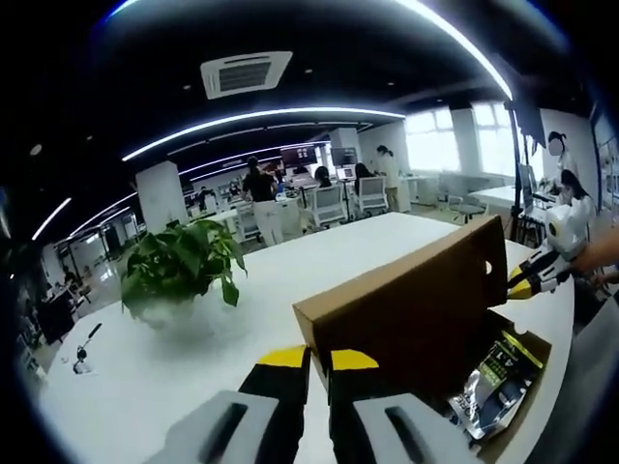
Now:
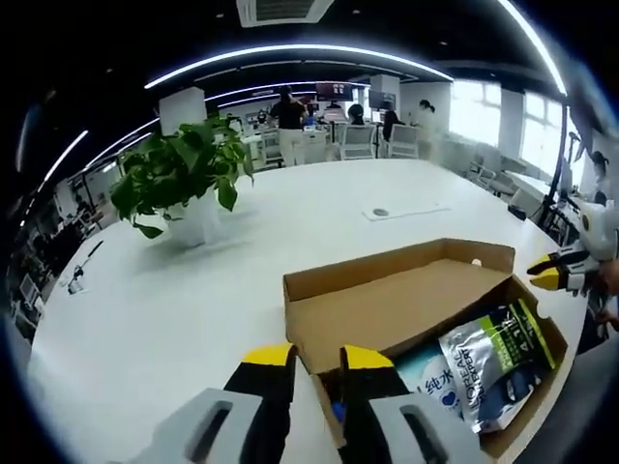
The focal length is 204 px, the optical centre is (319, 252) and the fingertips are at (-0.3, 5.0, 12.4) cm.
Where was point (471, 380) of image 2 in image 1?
[466, 403]
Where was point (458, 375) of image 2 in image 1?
[455, 402]
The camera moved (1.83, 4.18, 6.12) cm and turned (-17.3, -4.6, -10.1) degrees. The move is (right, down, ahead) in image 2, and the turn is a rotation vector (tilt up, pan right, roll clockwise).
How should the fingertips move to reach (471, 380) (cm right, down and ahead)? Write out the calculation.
In image 1: (466, 403)
Lens distortion: too large to triangulate
Estimated depth ≈ 12.3 cm
Right of the camera ≈ 14.5 cm
Down from the camera ≈ 12.1 cm
Offset = (right, down, depth) - fingertips = (14.5, 12.1, 12.3) - (-0.3, 5.0, 12.4) = (14.8, 7.1, -0.1) cm
Would closing now pinch that exact spot? no
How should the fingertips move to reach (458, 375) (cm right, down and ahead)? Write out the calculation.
In image 1: (455, 402)
Lens distortion: too large to triangulate
Estimated depth ≈ 13.2 cm
Right of the camera ≈ 13.2 cm
Down from the camera ≈ 11.6 cm
Offset = (right, down, depth) - fingertips = (13.2, 11.6, 13.2) - (-0.3, 5.0, 12.4) = (13.5, 6.6, 0.8) cm
Would closing now pinch that exact spot? no
